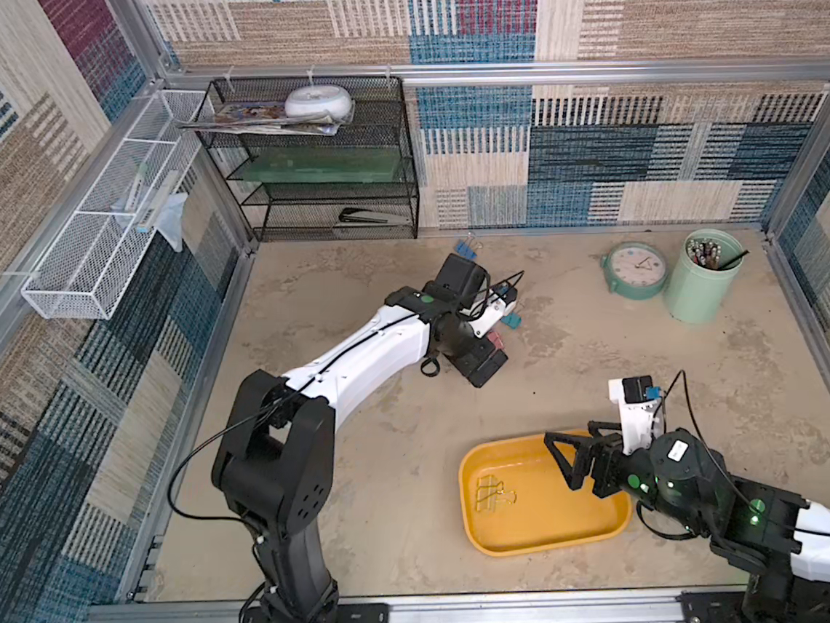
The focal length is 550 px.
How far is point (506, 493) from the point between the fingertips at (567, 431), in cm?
18.3
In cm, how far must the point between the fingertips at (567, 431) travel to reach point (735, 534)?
24.4
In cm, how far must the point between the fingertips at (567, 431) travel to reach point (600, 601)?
25.8
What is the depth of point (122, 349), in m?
0.851
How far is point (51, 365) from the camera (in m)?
0.713
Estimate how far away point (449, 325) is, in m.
0.680
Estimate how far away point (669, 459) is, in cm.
57.2
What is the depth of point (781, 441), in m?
0.920
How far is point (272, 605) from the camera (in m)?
0.635
